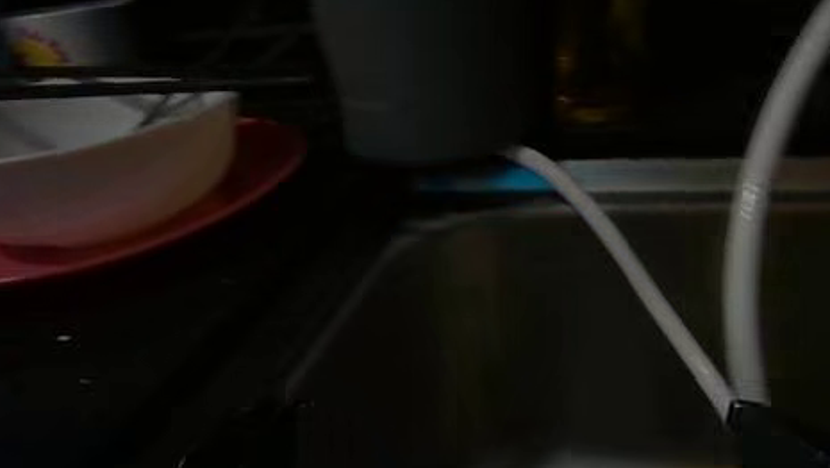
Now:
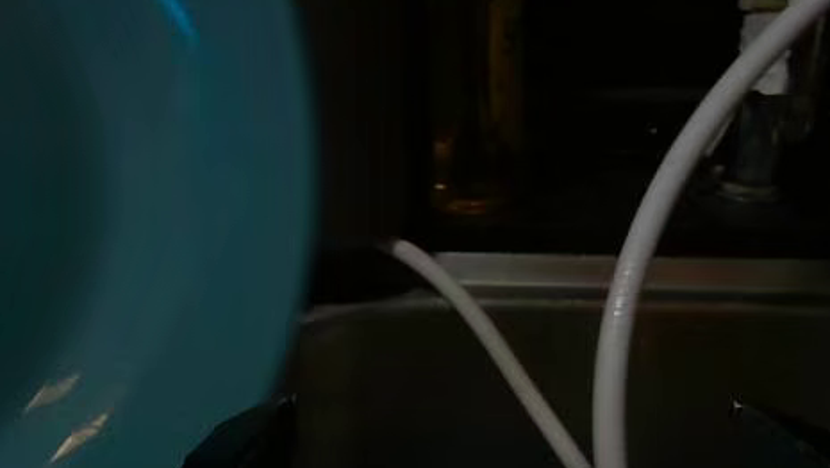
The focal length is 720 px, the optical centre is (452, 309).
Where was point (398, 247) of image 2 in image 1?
[522, 153]
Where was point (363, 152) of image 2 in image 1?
[489, 61]
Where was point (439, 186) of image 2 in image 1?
[562, 98]
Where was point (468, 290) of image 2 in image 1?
[592, 196]
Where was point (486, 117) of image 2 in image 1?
[609, 22]
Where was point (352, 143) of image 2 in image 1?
[479, 52]
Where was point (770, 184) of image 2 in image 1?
out of view
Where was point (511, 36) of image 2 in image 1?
out of view
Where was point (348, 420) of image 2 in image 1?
[477, 324]
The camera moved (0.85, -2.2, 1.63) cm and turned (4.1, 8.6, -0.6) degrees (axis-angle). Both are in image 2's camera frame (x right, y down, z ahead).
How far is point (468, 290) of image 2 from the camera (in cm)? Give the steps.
In image 1: (592, 196)
Lens distortion: small
Without the rotation = (592, 196) rotated by (-4.1, -8.6, 0.6) degrees = (482, 251)
Disparity in y = 251 - 290 = -39 px
Pixels from centre = 251 - 309 = -58 px
Depth = (focal length * move down - pixels from centre * move ahead) / disparity = (720 * (-2.2) - (-58) * 1.63) / (-39) = (-1584 - (-94.54)) / (-39) = -1489.46 / (-39) = 38.2 cm
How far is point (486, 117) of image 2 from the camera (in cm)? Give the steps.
In image 1: (609, 22)
Lens distortion: small
Without the rotation = (609, 22) rotated by (-4.1, -8.6, 0.6) degrees = (499, 86)
Disparity in y = 86 - 117 = -31 px
Pixels from centre = 86 - 309 = -223 px
Depth = (focal length * move down - pixels from centre * move ahead) / disparity = (720 * (-2.2) - (-223) * 1.63) / (-31) = (-1584 - (-363.49)) / (-31) = -1220.51 / (-31) = 39.4 cm
